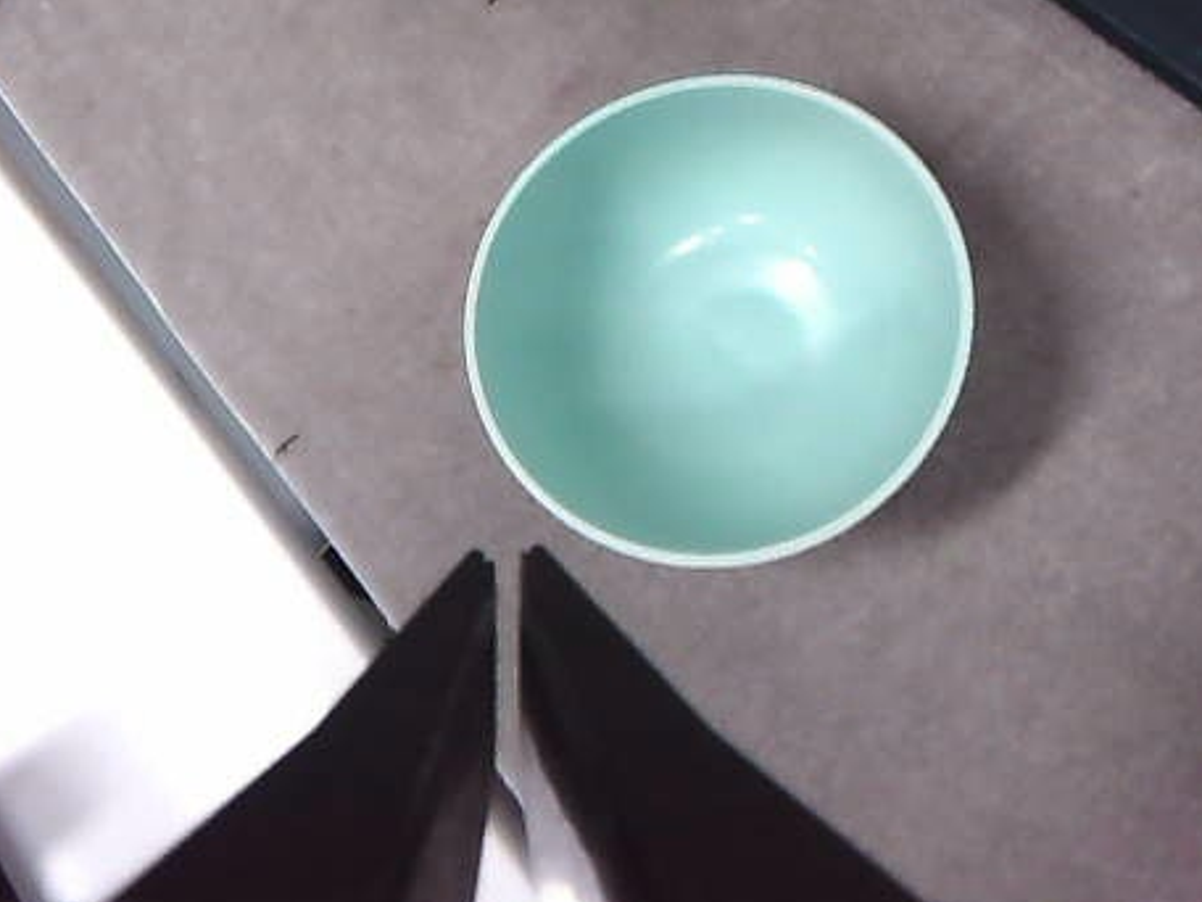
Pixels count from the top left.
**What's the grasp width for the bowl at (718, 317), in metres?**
0.111m.

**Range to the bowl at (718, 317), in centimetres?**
32.7cm.

